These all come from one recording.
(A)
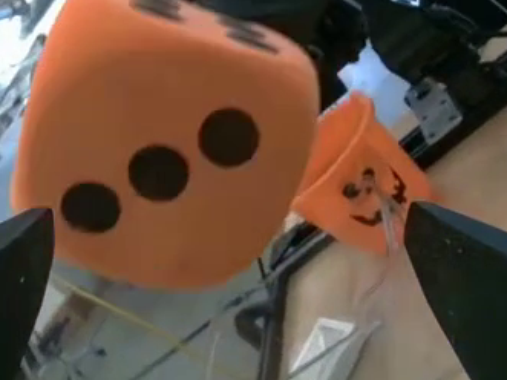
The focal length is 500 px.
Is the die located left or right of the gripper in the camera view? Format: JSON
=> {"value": "left"}
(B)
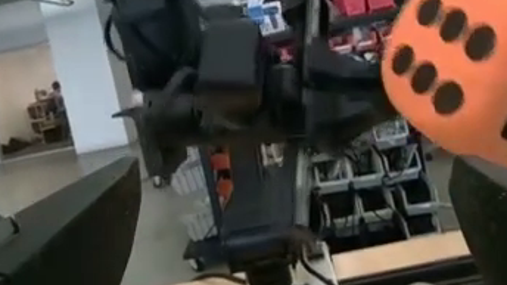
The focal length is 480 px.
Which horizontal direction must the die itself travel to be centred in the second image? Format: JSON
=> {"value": "left"}
